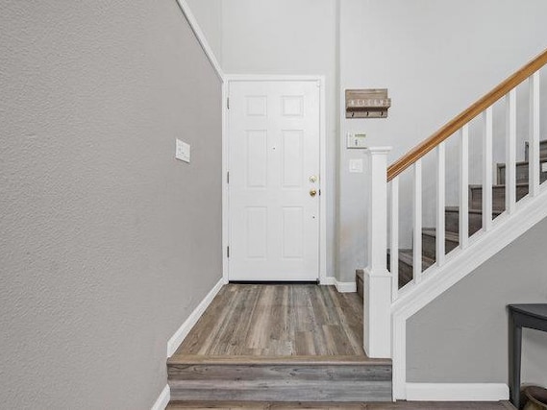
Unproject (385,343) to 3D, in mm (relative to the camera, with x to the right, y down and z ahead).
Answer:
(584, 717, 1384)

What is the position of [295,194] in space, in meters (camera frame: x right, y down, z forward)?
(0.23, -0.11, 2.73)

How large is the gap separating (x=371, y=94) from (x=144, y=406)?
8.90 feet

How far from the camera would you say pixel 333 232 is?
2.70m

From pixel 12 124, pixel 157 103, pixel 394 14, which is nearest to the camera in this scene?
pixel 12 124

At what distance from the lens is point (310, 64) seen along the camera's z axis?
2680 mm

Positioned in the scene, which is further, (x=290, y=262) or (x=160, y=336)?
(x=290, y=262)

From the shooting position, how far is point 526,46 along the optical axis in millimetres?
2473

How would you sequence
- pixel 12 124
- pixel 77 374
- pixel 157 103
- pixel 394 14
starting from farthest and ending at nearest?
pixel 394 14
pixel 157 103
pixel 77 374
pixel 12 124

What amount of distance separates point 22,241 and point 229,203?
83.5 inches

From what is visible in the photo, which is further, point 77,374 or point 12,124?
point 77,374

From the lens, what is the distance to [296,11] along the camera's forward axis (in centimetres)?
267

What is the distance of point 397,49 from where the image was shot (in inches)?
98.6

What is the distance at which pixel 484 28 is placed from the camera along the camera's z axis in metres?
2.49

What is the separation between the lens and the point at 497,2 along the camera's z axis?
2.48m

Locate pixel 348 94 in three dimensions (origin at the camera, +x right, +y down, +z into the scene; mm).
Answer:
(700, -1024, 2492)

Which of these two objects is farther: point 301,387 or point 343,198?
point 343,198

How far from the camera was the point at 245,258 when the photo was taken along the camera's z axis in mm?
2760

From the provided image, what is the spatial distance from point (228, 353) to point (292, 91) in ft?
7.65

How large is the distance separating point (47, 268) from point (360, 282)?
217cm

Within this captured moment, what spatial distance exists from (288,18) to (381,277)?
2.60 metres

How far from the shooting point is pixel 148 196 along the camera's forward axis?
125 cm

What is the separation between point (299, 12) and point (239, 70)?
2.68 ft
